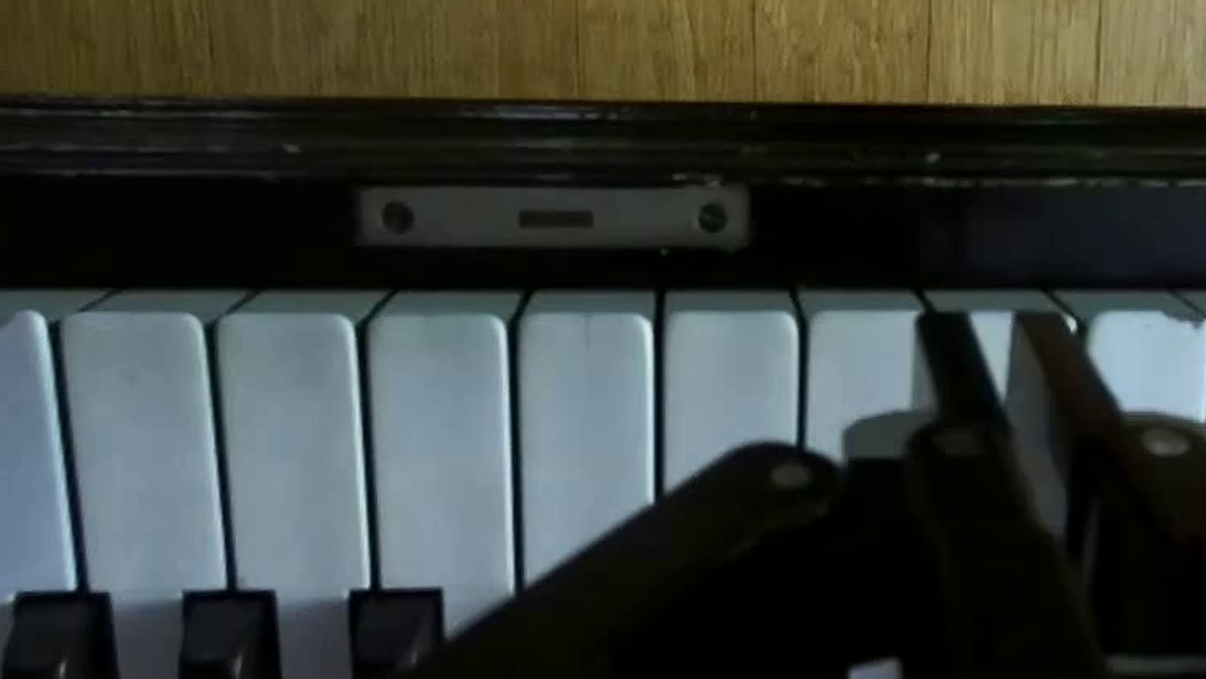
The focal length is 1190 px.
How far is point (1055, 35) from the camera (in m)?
0.93
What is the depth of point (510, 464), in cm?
19.8
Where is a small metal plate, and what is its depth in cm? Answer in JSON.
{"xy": [412, 215], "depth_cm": 20.8}
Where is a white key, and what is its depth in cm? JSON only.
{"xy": [441, 329], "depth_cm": 19.2}
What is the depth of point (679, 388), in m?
0.20
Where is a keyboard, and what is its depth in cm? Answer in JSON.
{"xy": [202, 448], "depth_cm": 19.3}
